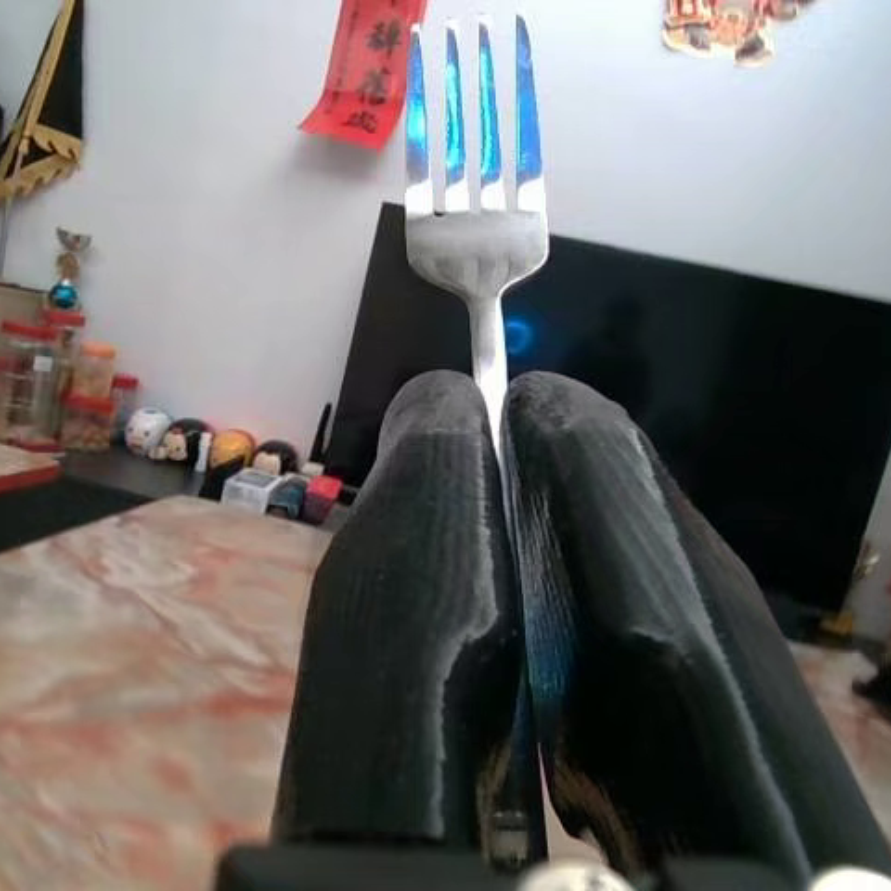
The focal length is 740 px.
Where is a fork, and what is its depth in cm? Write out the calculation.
Location: (464, 251)
Opposite edges: (409, 251), (548, 240)
Size in pixels = sqrt((548 - 409)^2 + (251 - 240)^2) = 139 px
Physical size: about 2.2 cm
Distance = focal length * physical size / size in pixels = 740 * 2.2 / 139 = 11.7 cm
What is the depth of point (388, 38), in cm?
170.5
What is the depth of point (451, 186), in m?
0.123
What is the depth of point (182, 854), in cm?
29.8
